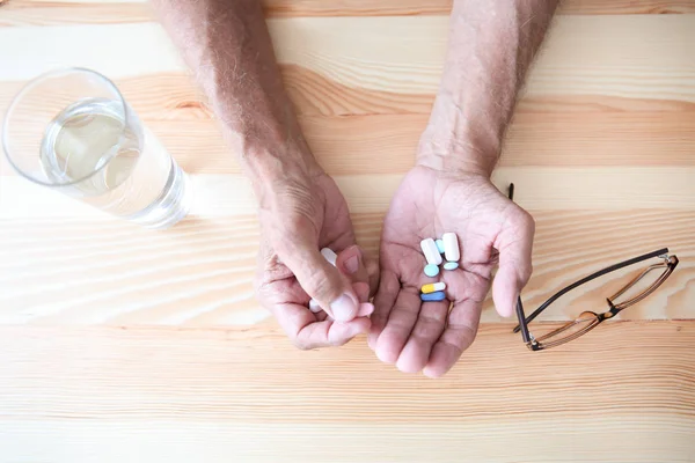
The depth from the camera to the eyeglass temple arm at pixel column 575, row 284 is 21.9 inches.
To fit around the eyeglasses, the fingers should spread 5.6 inches.
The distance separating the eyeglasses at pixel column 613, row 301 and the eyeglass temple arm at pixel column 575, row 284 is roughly 2.7 inches.
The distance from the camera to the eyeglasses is 23.7 inches.
